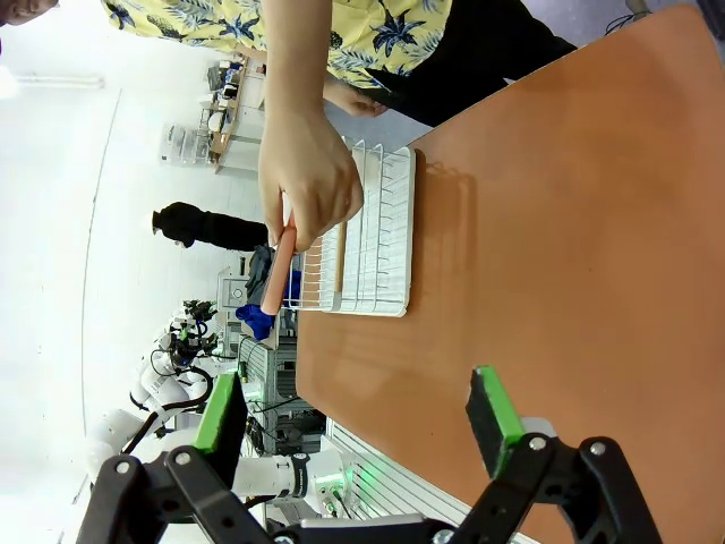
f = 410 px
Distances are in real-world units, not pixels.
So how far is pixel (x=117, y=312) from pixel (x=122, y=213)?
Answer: approx 1288mm
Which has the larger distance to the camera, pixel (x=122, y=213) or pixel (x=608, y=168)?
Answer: Pixel (x=122, y=213) is the farther one.
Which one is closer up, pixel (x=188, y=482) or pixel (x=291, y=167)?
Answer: The closer one is pixel (x=188, y=482).
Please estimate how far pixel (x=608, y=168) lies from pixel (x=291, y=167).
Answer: The distance is about 334mm.
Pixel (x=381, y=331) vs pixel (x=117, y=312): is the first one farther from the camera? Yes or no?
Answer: No.
